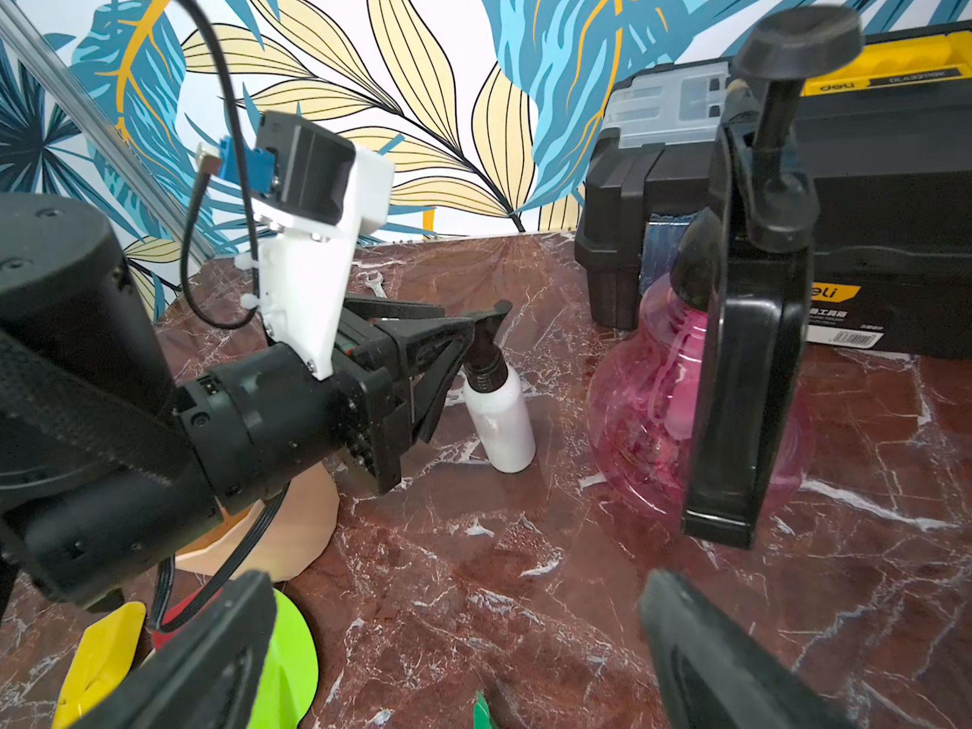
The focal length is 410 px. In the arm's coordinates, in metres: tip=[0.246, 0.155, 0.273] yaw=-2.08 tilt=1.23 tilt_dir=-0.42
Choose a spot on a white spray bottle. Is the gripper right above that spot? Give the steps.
White spray bottle: pixel (499, 420)
Where the gripper would land: (557, 712)
Error right in the image ≈ -0.012 m
Error up in the image ≈ 0.161 m
Image right, in the arm's axes = (cos(yaw), sin(yaw)) = (cos(-2.08), sin(-2.08)) = (-0.487, -0.873)
Image up, in the arm's axes = (-sin(yaw), cos(yaw)) = (0.873, -0.487)
Move = error right × image right + error up × image up = -0.012 × (-0.487, -0.873) + 0.161 × (0.873, -0.487) = (0.146, -0.068) m
Goal = tip + move = (0.246, 0.155) + (0.146, -0.068) = (0.392, 0.087) m
Distance to move = √(0.146² + (-0.068)²) = 0.161 m
Lined up (within 0.02 m)? 0.161 ≥ 0.02, so no
